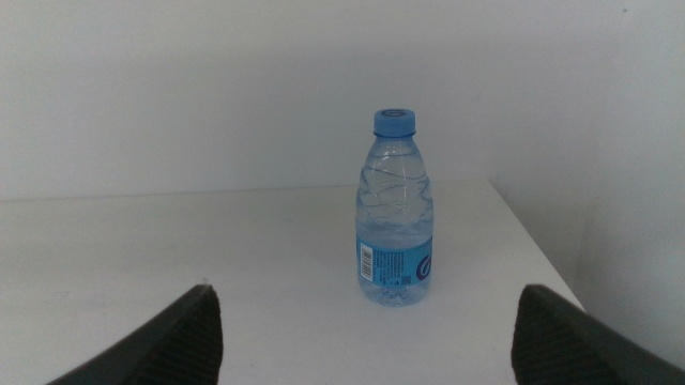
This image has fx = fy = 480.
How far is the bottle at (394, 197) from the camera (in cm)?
41.4
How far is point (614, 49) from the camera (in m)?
0.587
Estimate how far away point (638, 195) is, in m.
0.547
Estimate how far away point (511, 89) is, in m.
0.605
